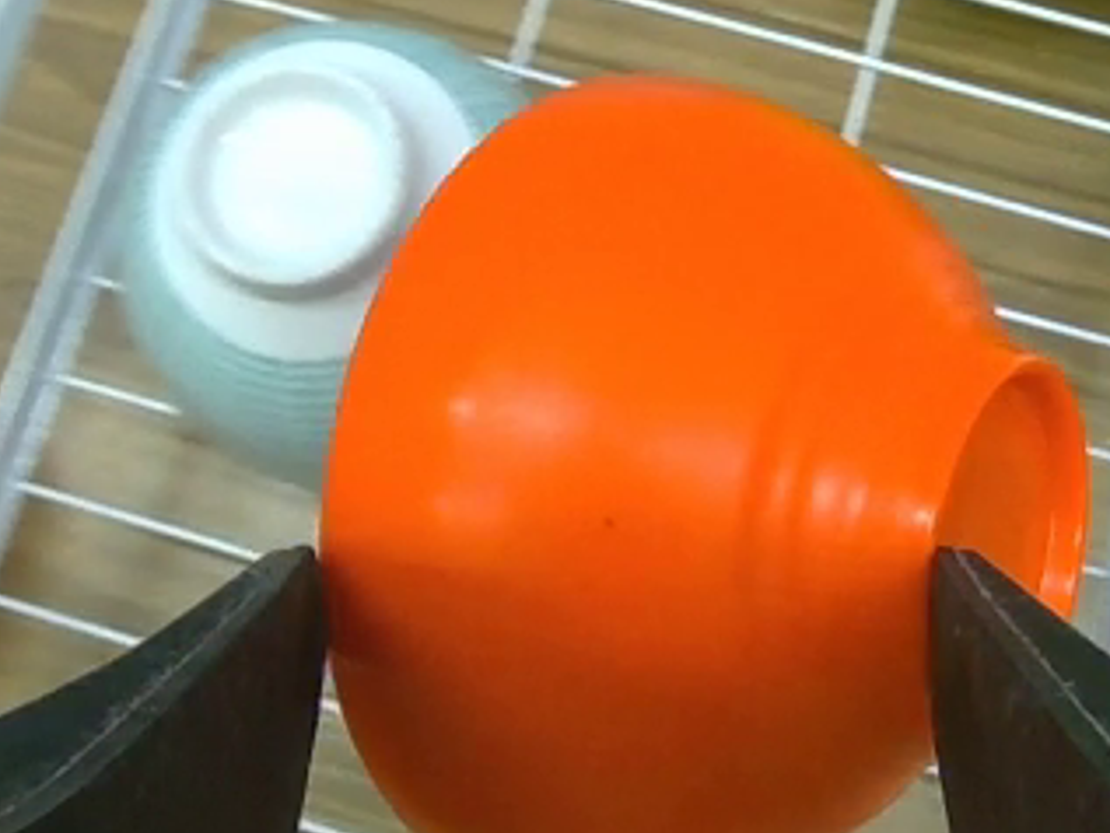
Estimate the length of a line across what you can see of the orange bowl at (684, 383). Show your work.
Actual span: about 9.1 cm
Edges: (390, 800), (920, 212)
Apparent span = sqrt((920 - 390)^2 + (800 - 212)^2) = 792 px
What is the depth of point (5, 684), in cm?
35.6
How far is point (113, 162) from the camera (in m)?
0.327
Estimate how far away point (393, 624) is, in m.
0.143
